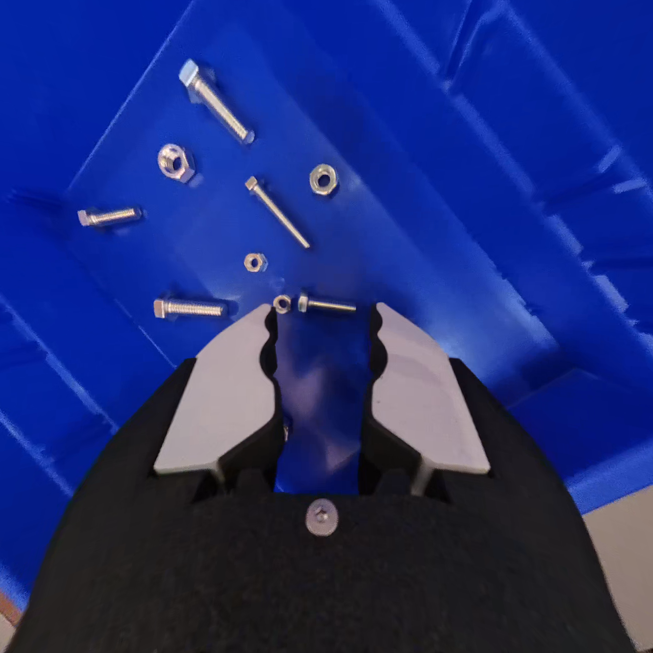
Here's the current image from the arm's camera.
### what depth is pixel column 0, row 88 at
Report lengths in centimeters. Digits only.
11.9

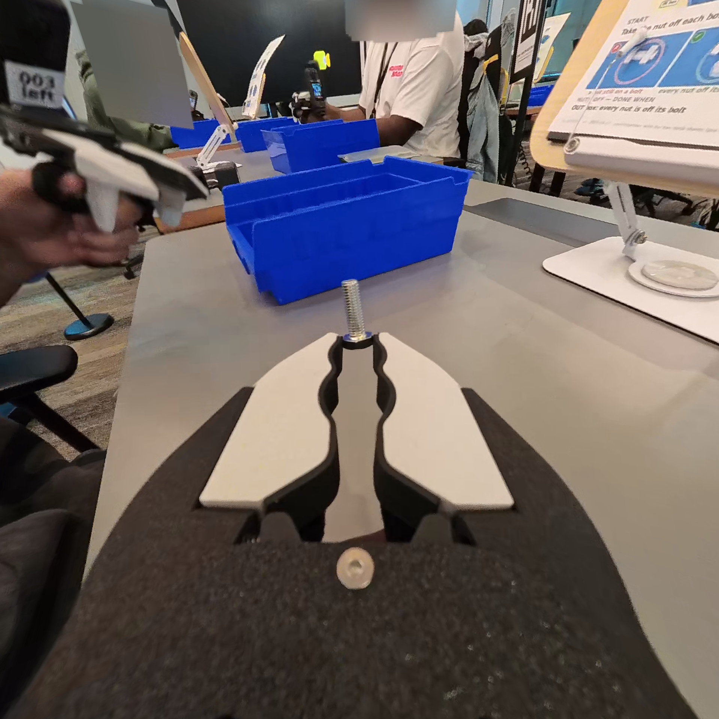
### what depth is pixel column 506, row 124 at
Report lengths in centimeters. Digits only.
128.1

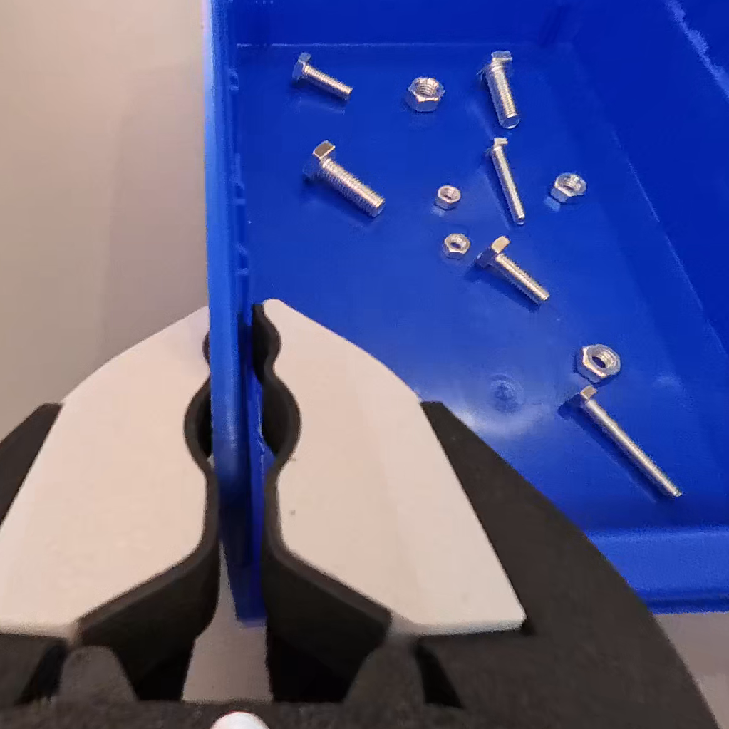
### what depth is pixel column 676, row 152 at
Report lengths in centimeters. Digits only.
27.2

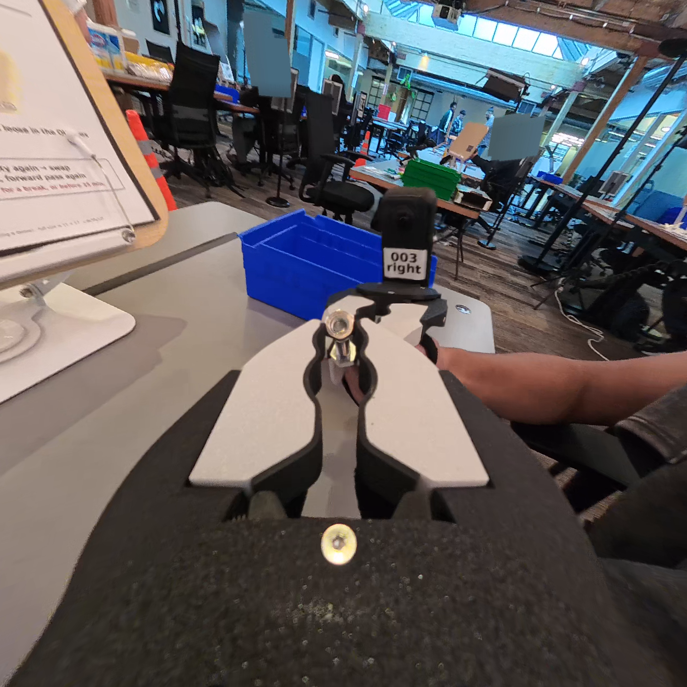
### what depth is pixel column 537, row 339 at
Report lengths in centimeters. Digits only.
213.5

